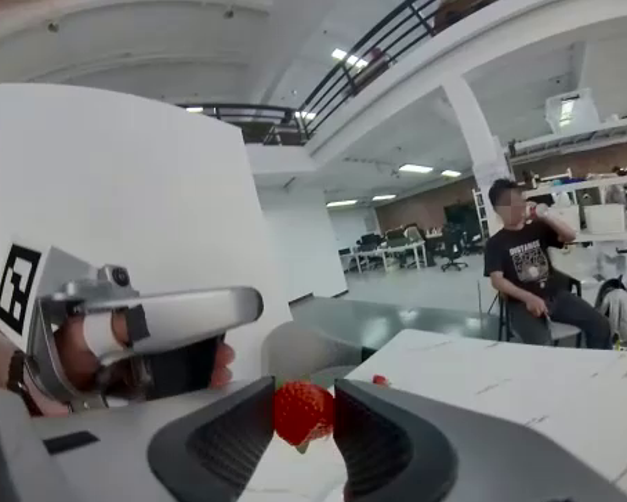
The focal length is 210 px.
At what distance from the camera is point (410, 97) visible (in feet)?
6.145

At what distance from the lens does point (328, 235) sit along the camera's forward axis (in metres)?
4.758

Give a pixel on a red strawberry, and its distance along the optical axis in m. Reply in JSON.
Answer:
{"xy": [301, 411], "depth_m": 0.088}

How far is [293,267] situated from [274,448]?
12.916 ft

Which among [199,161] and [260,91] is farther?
[260,91]

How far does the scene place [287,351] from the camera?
807 millimetres

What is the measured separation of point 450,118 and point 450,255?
3127 millimetres

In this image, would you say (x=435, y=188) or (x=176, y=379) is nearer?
(x=176, y=379)

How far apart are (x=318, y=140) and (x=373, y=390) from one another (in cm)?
346.9

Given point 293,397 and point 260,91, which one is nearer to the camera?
point 293,397

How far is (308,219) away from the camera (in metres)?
4.567

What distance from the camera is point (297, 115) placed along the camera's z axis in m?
3.469

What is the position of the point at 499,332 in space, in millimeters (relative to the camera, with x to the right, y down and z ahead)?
(1230, 493, 1036)

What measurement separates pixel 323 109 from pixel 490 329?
370.5 cm

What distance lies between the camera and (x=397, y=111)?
2.054 m

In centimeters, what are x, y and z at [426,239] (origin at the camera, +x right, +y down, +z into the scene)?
(289.4, -33.8, 504.4)

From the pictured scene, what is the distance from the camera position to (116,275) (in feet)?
0.407

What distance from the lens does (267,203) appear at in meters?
4.147
